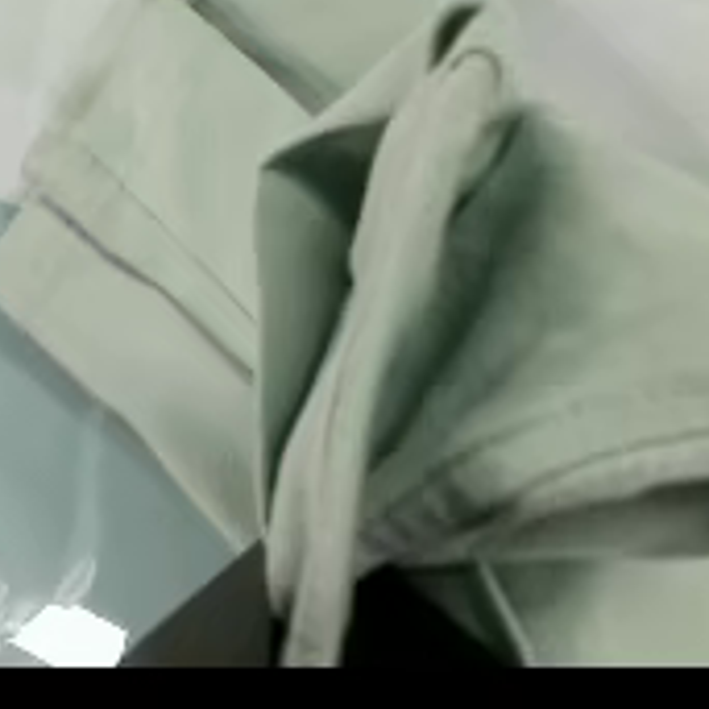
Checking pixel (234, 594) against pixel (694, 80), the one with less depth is pixel (234, 594).
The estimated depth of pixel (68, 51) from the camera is thirty-three centimetres.
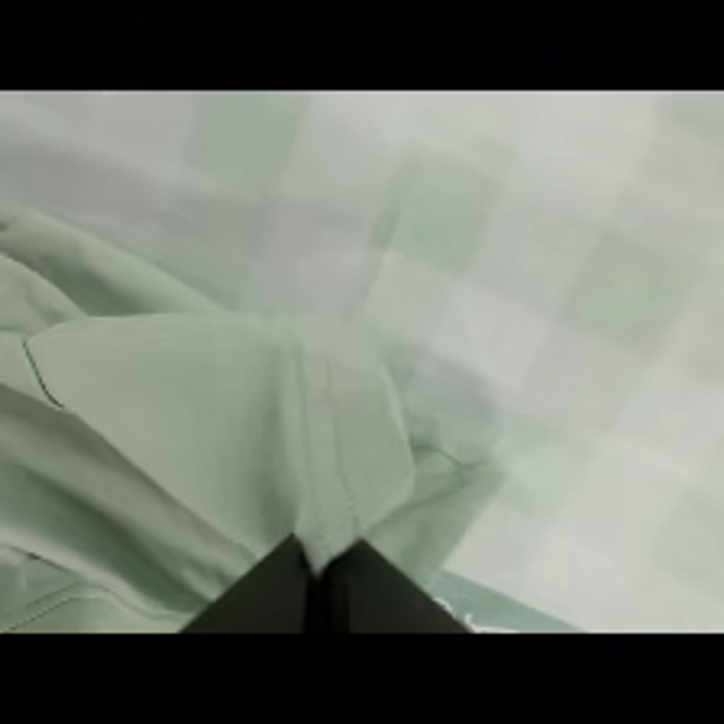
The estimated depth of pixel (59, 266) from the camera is thirty-one centimetres.
